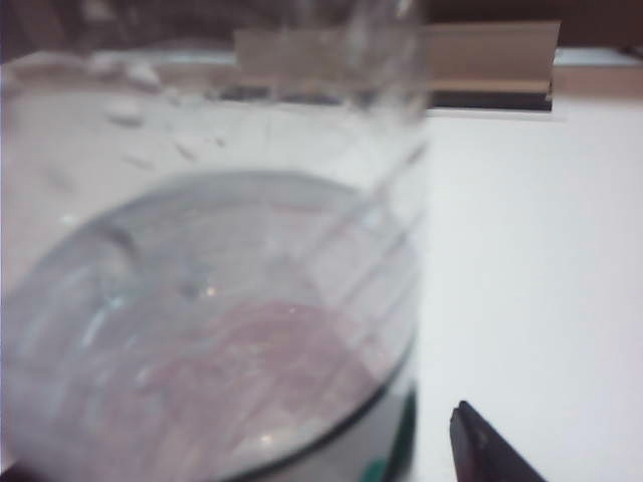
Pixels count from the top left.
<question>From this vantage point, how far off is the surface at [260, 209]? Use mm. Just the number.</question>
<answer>351</answer>
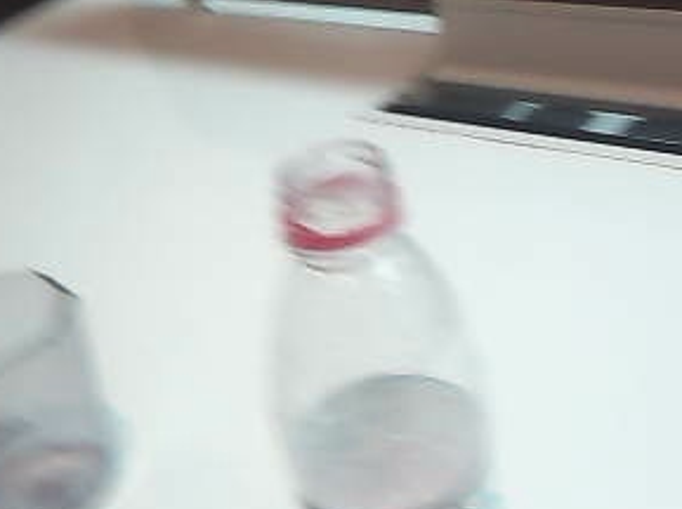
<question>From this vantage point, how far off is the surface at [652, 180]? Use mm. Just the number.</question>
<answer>651</answer>
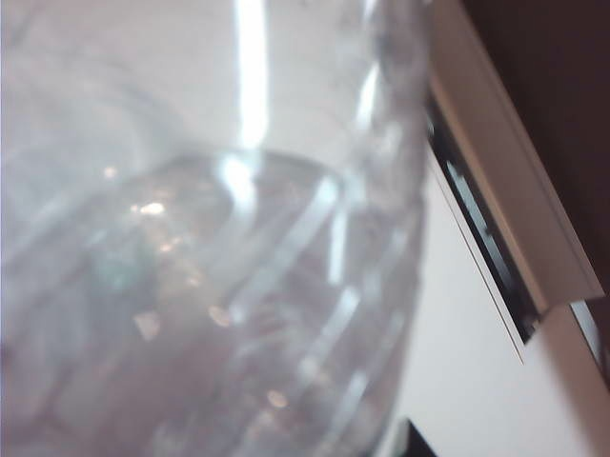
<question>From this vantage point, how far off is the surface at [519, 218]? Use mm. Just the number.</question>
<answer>459</answer>
